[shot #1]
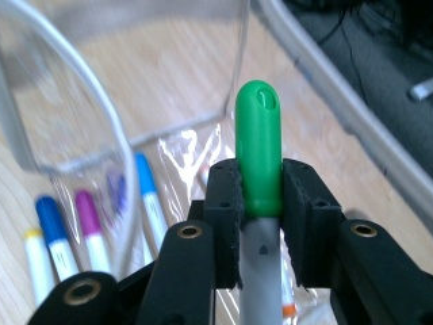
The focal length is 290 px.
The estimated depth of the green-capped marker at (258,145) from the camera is 10 cm.
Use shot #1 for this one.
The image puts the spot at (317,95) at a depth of 40 cm.
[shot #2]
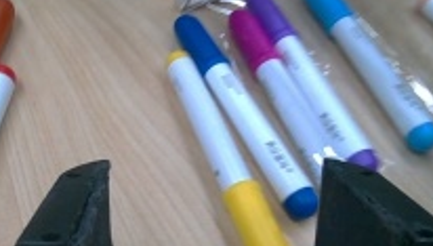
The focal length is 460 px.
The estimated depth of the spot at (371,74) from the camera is 25 cm.
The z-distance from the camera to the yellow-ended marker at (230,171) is 20 cm.
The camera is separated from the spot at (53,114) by 23 cm.
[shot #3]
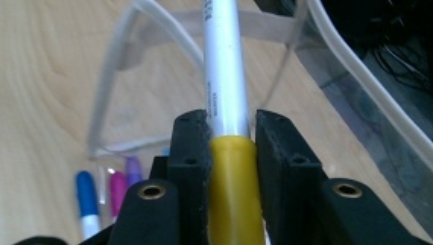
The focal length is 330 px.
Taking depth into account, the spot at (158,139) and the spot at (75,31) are 20 cm apart.
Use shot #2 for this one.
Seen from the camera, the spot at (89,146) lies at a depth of 22 cm.
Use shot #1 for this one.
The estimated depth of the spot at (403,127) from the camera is 130 cm.
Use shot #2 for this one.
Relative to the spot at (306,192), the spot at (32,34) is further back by 7 cm.
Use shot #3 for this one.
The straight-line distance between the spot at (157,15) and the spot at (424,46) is 206 cm.
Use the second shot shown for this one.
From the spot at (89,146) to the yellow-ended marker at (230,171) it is 7 cm.
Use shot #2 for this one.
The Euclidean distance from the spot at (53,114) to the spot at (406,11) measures 23 cm.
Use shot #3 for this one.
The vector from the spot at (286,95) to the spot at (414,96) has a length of 148 cm.
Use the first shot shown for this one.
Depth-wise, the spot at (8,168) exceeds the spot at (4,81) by 14 cm.
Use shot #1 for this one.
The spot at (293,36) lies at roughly 14 cm from the camera.
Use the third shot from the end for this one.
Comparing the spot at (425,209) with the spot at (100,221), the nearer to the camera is the spot at (425,209).
